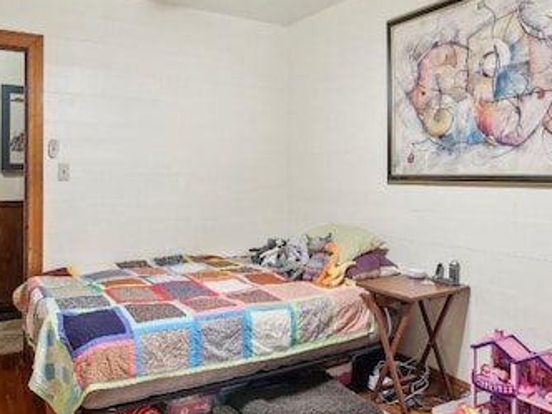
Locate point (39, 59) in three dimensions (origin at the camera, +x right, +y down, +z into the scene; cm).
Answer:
(-159, -99, 307)

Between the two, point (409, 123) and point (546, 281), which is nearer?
point (546, 281)

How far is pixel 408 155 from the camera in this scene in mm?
3134

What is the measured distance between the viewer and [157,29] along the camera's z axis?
353 centimetres

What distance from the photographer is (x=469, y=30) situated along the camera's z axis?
2.75 meters

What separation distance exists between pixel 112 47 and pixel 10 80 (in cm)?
136

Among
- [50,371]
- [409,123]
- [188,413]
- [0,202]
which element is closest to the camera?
[50,371]

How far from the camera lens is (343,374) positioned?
2934 mm

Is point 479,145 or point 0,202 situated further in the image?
point 0,202

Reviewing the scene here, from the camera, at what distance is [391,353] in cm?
269

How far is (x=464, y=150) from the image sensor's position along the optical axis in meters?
2.82

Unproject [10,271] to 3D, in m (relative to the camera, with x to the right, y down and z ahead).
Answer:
(-2.34, 0.57, 4.12)

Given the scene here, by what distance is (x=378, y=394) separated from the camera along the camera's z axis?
2.84 meters

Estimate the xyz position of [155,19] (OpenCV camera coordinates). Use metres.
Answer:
(-0.91, -1.42, 3.52)

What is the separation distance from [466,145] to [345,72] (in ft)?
3.80

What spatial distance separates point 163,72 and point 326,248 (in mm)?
1797

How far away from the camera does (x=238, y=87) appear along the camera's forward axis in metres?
3.97

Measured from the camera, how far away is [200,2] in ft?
11.6

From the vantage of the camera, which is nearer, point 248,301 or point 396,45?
point 248,301

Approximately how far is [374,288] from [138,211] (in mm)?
1800

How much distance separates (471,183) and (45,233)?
8.72ft

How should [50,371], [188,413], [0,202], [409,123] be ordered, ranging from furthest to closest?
[0,202]
[409,123]
[188,413]
[50,371]

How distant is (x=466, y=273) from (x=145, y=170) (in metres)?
2.24
